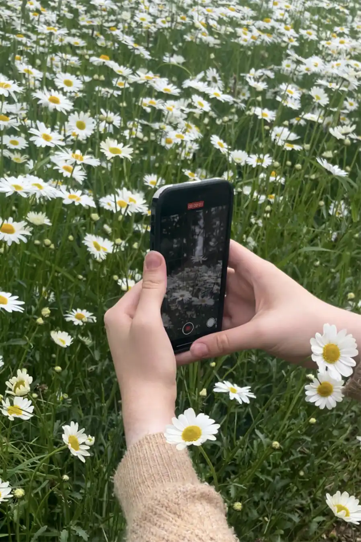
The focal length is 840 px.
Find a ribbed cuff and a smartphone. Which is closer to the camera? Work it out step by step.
Ribbed cuff: at (151, 471), depth ≈ 62.6 cm
Smartphone: at (193, 255), depth ≈ 75.2 cm
Comparison: 62.6 < 75.2
Closer: ribbed cuff
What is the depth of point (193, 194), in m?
0.72
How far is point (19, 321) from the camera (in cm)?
87.9
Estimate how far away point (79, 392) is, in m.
0.84
